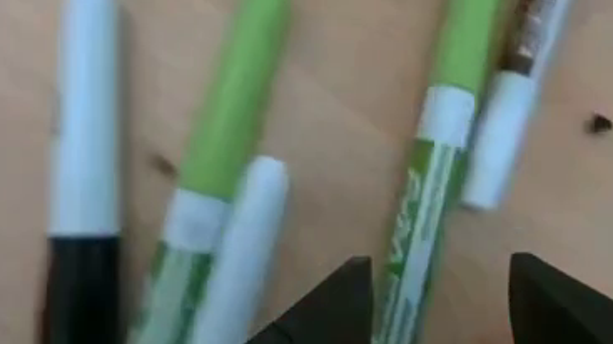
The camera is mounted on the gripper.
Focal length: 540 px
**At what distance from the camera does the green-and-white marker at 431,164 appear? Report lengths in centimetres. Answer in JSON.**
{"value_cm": 12}

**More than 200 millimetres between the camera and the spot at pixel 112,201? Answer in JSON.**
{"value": false}

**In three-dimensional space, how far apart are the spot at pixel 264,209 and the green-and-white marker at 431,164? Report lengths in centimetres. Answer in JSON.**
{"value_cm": 4}

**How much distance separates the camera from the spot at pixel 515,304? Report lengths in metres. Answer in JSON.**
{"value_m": 0.09}

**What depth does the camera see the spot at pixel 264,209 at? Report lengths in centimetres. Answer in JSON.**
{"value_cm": 12}

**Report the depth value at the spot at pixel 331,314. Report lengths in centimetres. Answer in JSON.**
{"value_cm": 8}

